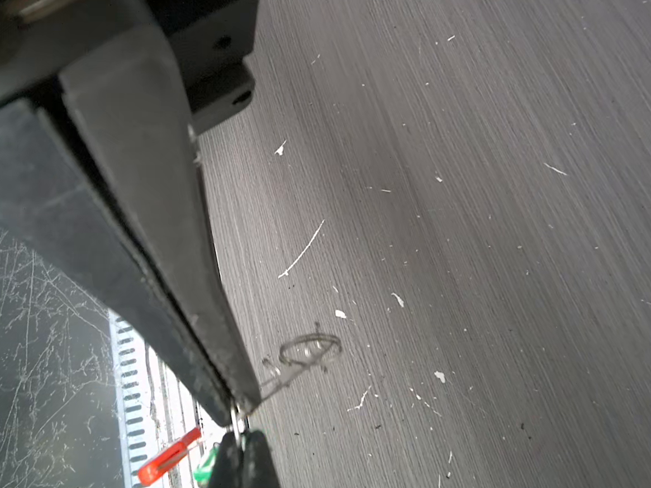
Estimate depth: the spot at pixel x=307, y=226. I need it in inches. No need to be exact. 17 in.
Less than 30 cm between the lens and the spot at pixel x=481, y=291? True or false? False.
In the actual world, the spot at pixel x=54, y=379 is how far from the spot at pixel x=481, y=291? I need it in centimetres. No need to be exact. 45 cm.
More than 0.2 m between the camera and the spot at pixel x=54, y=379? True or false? True.
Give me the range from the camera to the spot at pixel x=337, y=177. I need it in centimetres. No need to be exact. 44 cm.
